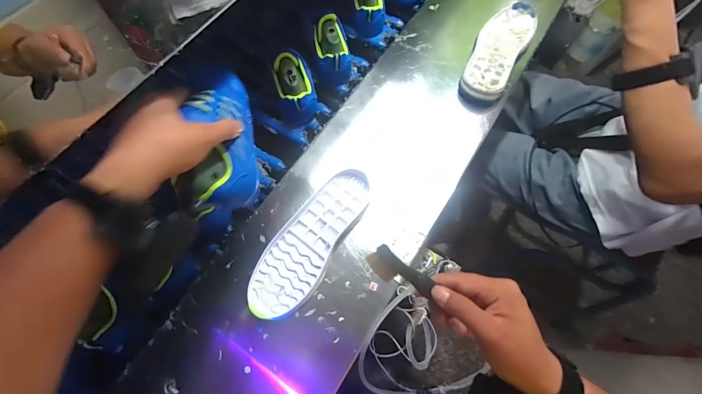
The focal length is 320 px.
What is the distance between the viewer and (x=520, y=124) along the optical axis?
31.38 inches

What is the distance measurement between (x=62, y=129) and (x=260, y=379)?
0.340 meters

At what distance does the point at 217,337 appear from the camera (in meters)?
0.426

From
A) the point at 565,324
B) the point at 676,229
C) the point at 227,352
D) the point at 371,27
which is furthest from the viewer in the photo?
the point at 565,324

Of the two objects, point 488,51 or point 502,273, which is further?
point 502,273

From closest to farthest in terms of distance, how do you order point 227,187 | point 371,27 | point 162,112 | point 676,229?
point 162,112, point 227,187, point 676,229, point 371,27

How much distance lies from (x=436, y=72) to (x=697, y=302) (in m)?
1.196

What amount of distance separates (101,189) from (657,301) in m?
1.436

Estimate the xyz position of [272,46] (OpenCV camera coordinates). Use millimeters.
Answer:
(-186, -354, 755)

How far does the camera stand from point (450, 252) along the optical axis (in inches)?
43.05

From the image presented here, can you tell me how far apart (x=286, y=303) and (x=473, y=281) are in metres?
0.244

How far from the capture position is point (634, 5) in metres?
0.368

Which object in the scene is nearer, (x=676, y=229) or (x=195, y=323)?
(x=195, y=323)

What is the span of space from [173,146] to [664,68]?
1.745ft

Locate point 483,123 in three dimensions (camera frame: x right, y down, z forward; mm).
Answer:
(233, -129, 563)

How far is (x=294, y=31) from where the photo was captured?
761 mm

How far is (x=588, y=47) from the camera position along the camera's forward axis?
76.2 centimetres

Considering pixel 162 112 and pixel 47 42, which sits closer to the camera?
pixel 162 112

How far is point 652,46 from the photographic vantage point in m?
0.364

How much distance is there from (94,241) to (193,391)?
0.272m

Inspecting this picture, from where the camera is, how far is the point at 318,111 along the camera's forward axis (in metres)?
0.605

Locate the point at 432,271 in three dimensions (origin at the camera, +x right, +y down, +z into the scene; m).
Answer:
(0.126, 0.116, 0.494)

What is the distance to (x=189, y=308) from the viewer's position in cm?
44.4
